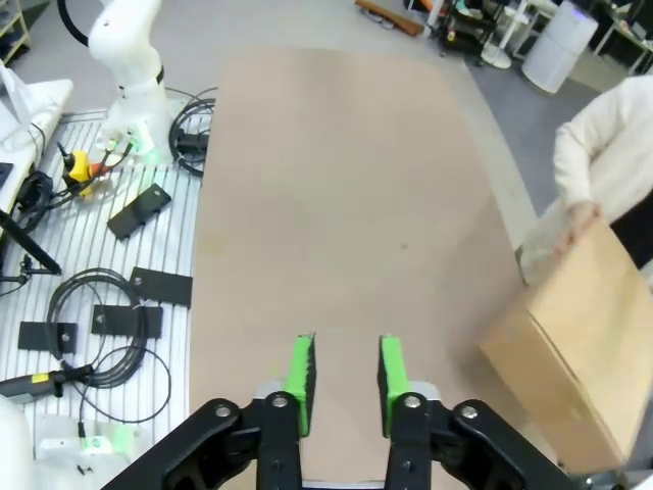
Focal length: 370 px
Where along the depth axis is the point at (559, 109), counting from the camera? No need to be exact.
I'd estimate 104 inches.
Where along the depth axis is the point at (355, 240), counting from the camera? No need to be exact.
I'd estimate 25 inches.
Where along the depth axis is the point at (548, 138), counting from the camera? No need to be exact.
I'd estimate 94 inches.
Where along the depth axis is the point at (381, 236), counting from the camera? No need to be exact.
I'd estimate 25 inches.
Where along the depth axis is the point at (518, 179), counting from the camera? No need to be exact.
I'd estimate 82 inches.
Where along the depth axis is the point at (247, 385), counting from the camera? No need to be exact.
I'd estimate 19 inches.
